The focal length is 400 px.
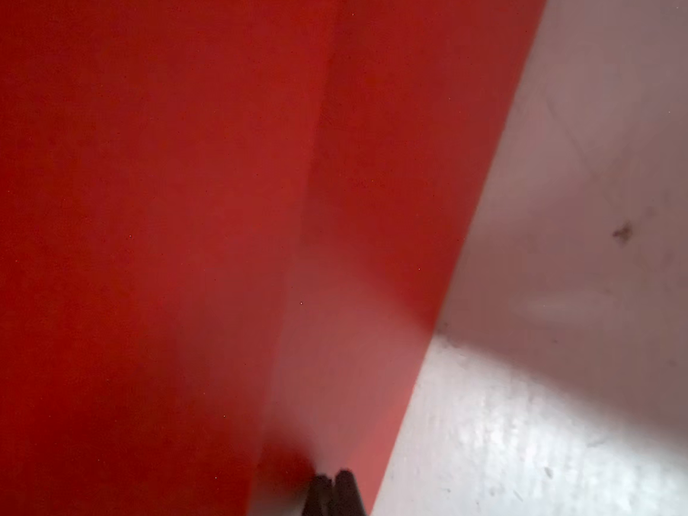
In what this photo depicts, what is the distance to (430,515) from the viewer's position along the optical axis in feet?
0.441

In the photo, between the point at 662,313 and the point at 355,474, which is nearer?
the point at 662,313

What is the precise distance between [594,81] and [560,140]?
0.51 inches

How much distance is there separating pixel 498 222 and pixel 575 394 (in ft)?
0.150

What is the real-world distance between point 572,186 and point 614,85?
0.022 m

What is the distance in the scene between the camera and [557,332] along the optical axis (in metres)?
0.103

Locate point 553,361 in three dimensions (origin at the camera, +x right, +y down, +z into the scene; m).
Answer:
(0.055, 0.026, 0.105)

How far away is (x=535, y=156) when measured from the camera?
102 millimetres

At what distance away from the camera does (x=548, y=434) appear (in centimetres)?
10.8

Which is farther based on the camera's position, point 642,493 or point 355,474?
point 355,474

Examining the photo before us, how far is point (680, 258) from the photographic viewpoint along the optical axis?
86mm

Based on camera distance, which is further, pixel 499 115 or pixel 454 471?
pixel 454 471

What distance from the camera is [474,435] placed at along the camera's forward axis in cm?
12.1

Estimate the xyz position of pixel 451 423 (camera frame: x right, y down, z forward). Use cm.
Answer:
(3.4, 4.9, 12.5)

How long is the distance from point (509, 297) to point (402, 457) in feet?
0.221

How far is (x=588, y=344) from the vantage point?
0.325 ft

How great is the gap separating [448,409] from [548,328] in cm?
4.0

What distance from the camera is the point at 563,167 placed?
0.321 feet

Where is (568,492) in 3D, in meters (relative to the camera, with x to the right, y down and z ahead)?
(0.060, 0.059, 0.106)

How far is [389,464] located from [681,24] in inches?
5.46

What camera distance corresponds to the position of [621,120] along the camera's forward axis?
0.089m
